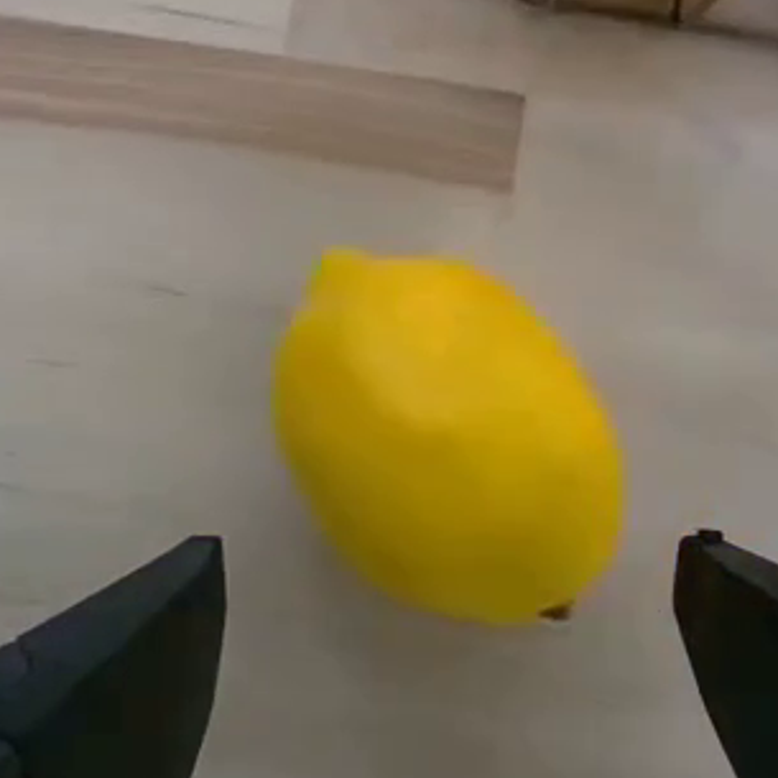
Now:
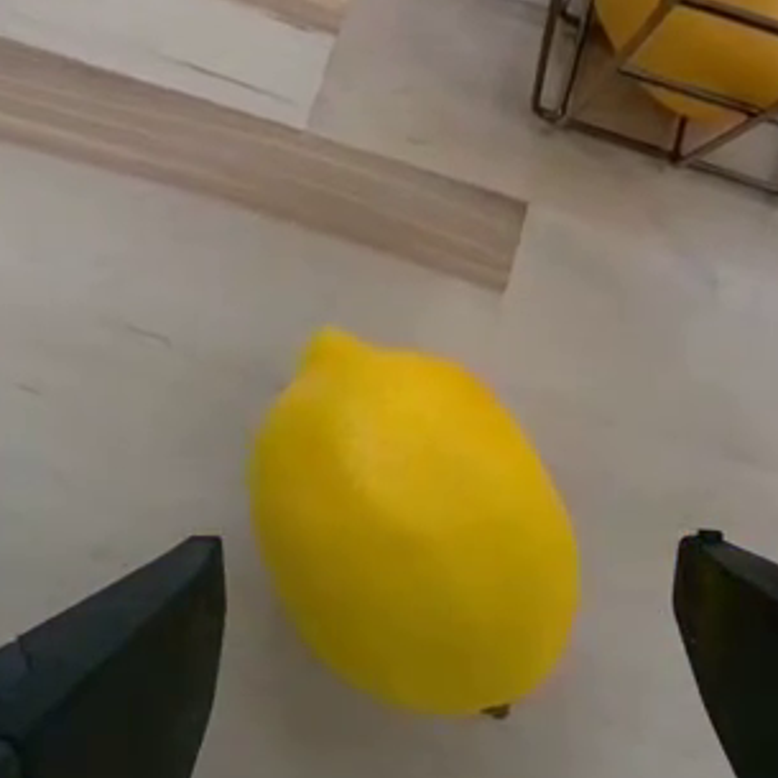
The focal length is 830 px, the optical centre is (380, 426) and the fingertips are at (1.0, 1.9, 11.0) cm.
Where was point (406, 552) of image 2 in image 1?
[436, 458]
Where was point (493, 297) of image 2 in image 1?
[501, 199]
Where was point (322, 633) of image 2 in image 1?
[362, 553]
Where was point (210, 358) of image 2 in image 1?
[225, 304]
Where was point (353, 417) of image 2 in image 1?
[364, 331]
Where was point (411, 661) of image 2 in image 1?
[454, 566]
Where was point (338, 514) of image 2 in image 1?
[361, 434]
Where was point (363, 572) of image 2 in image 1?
[394, 485]
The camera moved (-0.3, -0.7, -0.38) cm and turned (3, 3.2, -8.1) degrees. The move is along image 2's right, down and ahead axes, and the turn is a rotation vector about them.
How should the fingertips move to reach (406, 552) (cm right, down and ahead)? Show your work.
Same point in image 1: (436, 458)
Lens distortion: small
With the camera's turn undone = (436, 458) rotated by (-3, -3.2, 8.1) degrees = (382, 506)
Parallax in y = 506 - 552 = -46 px
Pixels from centre = 506 - 426 = 80 px
Depth = (focal length * move down - pixels from centre * move ahead) / parallax = (830 * (-0.7) - 80 * (-0.38)) / (-46) = (-581 - (-30.4)) / (-46) = -550.6 / (-46) = 12.0 cm
Right of the camera = (x - centre x) * depth / focal length = (406 - 380) * 12.0 / 830 = 0.4 cm
Down from the camera = (y - centre y) * depth / focal length = (552 - 426) * 12.0 / 830 = 1.8 cm
Offset = (right, down, depth) - fingertips = (0.4, 1.8, 12.0) - (1.0, 1.9, 11.0) = (-0.6, -0.1, 1.0) cm
Between the fingers? maybe
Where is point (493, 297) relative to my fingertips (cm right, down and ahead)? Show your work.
Same point in image 1: (501, 199)
Lens distortion: small
With the camera's turn undone = (501, 199) rotated by (-3, -3.2, 8.1) degrees = (480, 262)
Parallax in y = 262 - 297 = -35 px
Pixels from centre = 262 - 426 = -164 px
Depth = (focal length * move down - pixels from centre * move ahead) / parallax = (830 * (-0.7) - (-164) * (-0.38)) / (-35) = (-581 - 62.32) / (-35) = -643.32 / (-35) = 18.4 cm
Right of the camera = (x - centre x) * depth / focal length = (493 - 380) * 18.4 / 830 = 2.5 cm
Down from the camera = (y - centre y) * depth / focal length = (297 - 426) * 18.4 / 830 = -2.9 cm
Offset = (right, down, depth) - fingertips = (2.5, -2.9, 18.4) - (1.0, 1.9, 11.0) = (1.5, -4.8, 7.4) cm
Between the fingers? no
